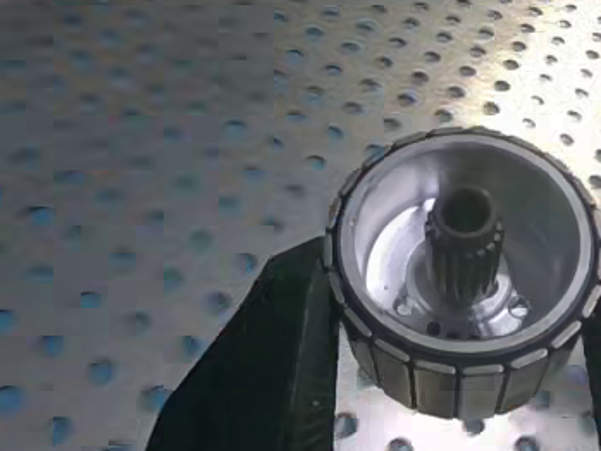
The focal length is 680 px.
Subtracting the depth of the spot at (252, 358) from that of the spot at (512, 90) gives 6.8 inches.
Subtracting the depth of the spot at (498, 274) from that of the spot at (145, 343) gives 3.2 inches.
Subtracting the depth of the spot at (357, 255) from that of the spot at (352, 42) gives 6.2 inches.
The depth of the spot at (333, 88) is 9.2 inches.
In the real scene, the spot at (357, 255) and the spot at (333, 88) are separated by 6.0 inches, point to point.
